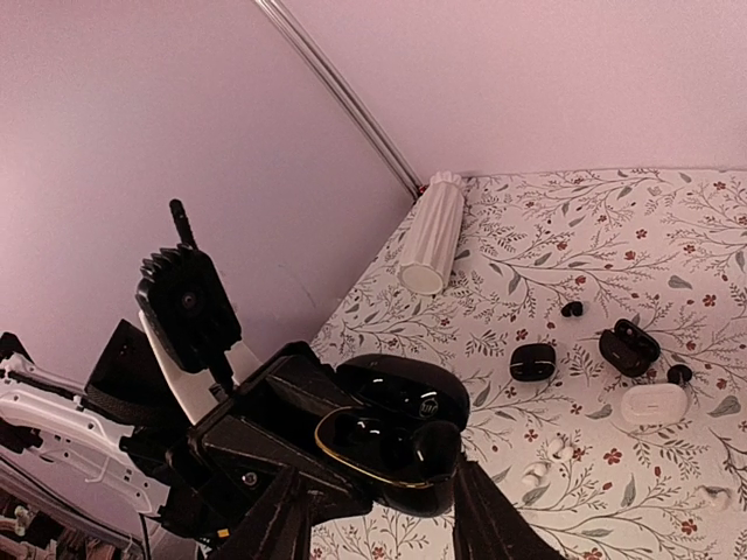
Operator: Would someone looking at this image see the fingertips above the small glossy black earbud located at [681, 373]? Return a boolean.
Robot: False.
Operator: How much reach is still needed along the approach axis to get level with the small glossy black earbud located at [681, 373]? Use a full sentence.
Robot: To be level with the small glossy black earbud located at [681, 373], the gripper must still advance 16.8 cm.
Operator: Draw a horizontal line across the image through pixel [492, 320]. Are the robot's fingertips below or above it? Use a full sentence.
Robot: In the image, the robot's fingertips are below pixel [492, 320].
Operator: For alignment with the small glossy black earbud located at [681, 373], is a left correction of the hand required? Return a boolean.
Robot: false
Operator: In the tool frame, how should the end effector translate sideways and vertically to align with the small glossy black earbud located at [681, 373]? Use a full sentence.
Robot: Aligning the claw with the small glossy black earbud located at [681, 373] in gripper coordinates takes 29.7 cm right and 12.5 cm down.
